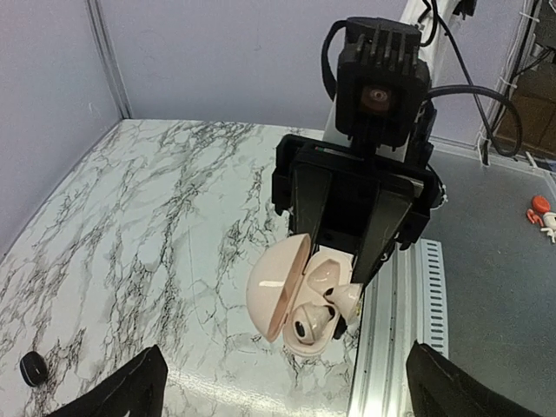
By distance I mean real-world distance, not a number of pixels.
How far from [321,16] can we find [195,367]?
664 mm

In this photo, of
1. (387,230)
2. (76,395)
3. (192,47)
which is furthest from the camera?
(192,47)

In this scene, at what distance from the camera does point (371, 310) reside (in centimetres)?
37.3

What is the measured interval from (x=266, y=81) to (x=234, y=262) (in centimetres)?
45.5

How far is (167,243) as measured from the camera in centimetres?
45.4

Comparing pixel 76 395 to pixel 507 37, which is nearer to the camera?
pixel 76 395

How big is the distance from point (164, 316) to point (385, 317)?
30.3 cm

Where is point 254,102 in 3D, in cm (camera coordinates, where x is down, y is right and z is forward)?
(-28.3, -7.2, 70.8)

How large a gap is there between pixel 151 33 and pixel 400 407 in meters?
0.903

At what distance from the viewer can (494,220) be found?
18.52 inches

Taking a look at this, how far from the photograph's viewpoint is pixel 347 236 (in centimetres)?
18.6

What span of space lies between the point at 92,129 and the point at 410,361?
0.882 meters

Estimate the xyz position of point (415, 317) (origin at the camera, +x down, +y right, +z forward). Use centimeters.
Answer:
(14.2, 18.3, 36.1)

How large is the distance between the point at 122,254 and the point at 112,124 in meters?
0.519

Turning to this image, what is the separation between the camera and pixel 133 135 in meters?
0.685

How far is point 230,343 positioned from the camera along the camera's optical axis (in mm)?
347

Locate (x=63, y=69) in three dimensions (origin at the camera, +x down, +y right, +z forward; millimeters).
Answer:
(-364, -550, 530)

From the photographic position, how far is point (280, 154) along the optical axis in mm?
178

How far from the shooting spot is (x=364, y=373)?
1.041ft

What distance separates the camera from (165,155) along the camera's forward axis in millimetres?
615

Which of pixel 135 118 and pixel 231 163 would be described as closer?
pixel 231 163

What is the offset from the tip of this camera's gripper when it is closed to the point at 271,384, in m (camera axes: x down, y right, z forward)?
(0.150, -0.015, 0.218)

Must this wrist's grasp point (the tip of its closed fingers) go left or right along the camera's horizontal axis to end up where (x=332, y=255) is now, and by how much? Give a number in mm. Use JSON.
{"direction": "right", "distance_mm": 21}

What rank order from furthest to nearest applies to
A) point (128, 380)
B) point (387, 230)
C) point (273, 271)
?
point (387, 230) > point (273, 271) > point (128, 380)

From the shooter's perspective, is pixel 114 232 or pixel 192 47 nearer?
pixel 114 232

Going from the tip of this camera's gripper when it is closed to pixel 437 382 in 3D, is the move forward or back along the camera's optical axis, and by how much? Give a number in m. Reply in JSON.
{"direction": "back", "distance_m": 0.023}

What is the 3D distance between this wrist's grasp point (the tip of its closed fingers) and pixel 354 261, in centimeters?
6.4
